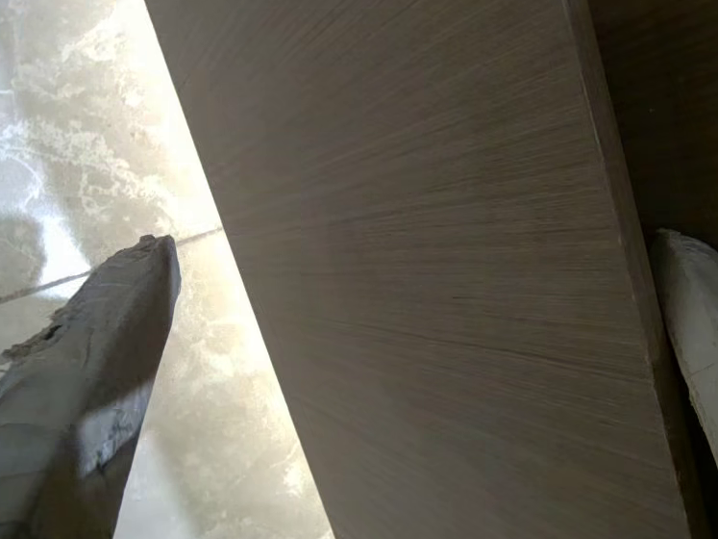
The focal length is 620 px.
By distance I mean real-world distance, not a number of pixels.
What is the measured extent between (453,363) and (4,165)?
44.2 cm

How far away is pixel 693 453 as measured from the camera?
0.116 metres

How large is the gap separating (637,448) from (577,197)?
5.0cm

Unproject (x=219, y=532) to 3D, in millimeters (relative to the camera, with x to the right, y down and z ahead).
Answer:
(-123, 231, 539)

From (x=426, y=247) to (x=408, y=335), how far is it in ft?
0.107

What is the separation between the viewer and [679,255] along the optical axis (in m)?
0.112

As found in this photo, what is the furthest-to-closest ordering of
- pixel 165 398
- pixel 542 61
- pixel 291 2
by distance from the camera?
pixel 165 398
pixel 291 2
pixel 542 61

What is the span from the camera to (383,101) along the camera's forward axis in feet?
0.510

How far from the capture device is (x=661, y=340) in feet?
0.373

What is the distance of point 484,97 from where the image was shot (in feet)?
0.413

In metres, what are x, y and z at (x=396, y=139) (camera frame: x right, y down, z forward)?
(0.009, -0.032, 0.155)

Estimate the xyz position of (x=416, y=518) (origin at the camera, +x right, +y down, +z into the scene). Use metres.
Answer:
(0.020, 0.086, 0.213)

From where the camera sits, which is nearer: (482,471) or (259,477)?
(482,471)

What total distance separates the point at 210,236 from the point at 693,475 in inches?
18.66

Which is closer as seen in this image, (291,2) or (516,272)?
(516,272)

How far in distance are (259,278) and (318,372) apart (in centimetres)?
5.3

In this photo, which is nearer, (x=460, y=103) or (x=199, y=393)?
(x=460, y=103)

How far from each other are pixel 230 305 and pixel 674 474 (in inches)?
18.42

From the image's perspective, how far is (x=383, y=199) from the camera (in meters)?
0.169

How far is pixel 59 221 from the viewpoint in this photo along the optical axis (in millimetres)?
493

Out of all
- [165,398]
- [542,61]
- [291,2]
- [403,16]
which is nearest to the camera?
[542,61]

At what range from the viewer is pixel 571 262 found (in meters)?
0.120

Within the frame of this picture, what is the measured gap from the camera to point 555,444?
0.139 m
